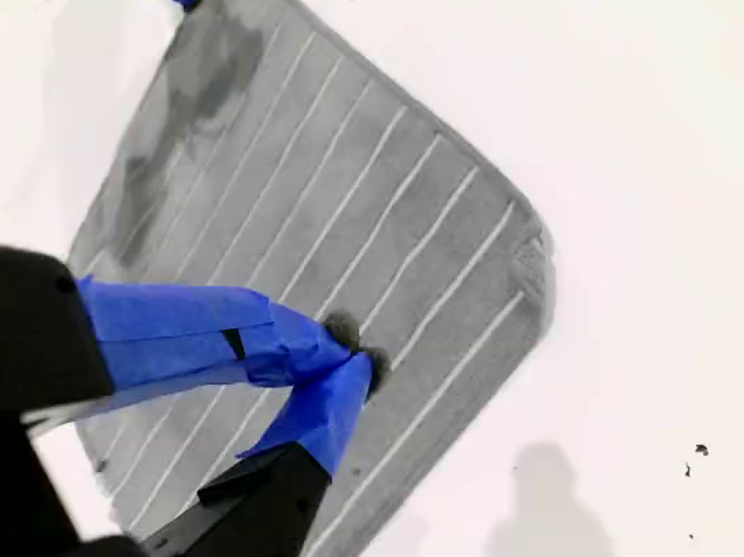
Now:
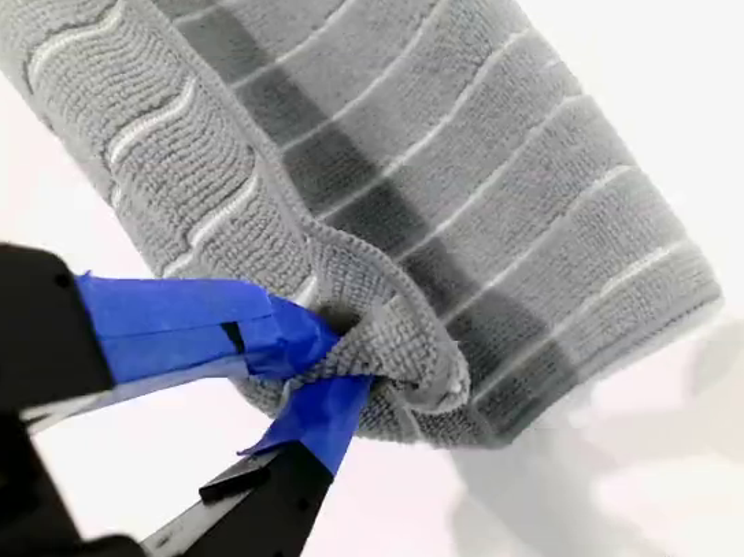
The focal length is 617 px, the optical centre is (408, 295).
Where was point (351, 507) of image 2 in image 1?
out of view
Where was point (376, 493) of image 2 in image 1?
out of view
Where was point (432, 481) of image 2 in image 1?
out of view
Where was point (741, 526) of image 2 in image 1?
out of view
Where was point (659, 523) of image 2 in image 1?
out of view
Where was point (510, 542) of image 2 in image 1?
out of view
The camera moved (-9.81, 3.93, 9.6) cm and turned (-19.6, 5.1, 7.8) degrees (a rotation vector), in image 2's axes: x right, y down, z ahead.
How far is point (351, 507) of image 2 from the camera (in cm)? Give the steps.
In image 1: out of view, so can't triangulate
Estimated depth ≈ 23.1 cm
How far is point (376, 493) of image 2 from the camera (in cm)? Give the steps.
In image 1: out of view, so can't triangulate
Estimated depth ≈ 22.7 cm
